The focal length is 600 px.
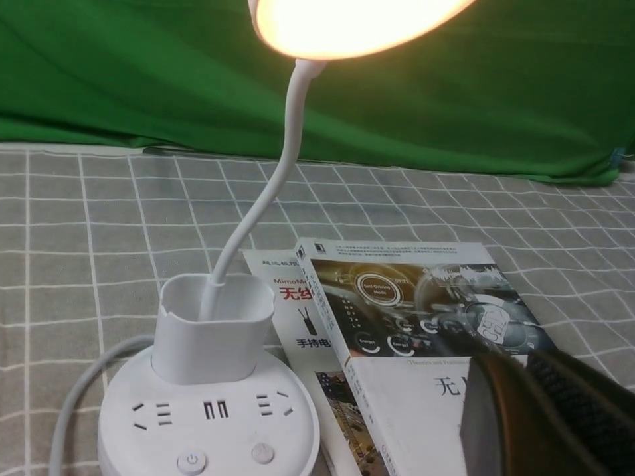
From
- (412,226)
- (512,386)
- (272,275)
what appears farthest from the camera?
(412,226)

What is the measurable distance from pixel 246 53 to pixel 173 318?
44.7cm

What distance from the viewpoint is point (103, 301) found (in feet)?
1.64

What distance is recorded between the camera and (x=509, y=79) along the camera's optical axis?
2.431 feet

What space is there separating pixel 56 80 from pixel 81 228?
21.8 centimetres

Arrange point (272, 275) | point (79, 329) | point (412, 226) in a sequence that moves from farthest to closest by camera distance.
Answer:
point (412, 226) → point (272, 275) → point (79, 329)

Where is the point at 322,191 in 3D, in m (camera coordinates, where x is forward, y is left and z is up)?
(0.718, -0.006, 0.056)

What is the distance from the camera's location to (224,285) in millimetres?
404

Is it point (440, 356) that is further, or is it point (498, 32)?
point (498, 32)

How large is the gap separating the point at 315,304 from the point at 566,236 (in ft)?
1.16

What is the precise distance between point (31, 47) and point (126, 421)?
485mm

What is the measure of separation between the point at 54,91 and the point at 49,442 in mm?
454

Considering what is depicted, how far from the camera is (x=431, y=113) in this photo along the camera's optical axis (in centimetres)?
74.1

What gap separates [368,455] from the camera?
41.5cm

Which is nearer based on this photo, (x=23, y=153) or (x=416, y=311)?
(x=416, y=311)

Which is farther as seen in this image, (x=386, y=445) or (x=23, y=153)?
(x=23, y=153)

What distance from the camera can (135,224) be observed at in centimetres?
60.2

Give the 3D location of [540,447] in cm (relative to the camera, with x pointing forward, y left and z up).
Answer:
(8.8, -3.2, -3.0)

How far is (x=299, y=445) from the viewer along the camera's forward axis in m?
0.38

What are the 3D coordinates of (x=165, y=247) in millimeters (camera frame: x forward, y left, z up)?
(580, 149, -9)

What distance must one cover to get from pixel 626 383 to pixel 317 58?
0.41 metres

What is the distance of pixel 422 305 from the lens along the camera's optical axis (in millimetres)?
526

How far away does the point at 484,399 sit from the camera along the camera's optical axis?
0.345ft
